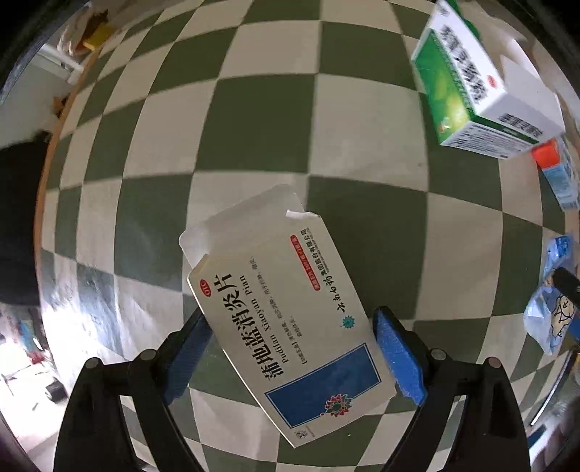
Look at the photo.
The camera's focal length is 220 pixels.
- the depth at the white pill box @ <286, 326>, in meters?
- About 0.101 metres.
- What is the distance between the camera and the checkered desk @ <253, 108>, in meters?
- I'd estimate 0.137 metres.
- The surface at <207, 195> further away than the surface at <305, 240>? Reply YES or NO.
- YES.
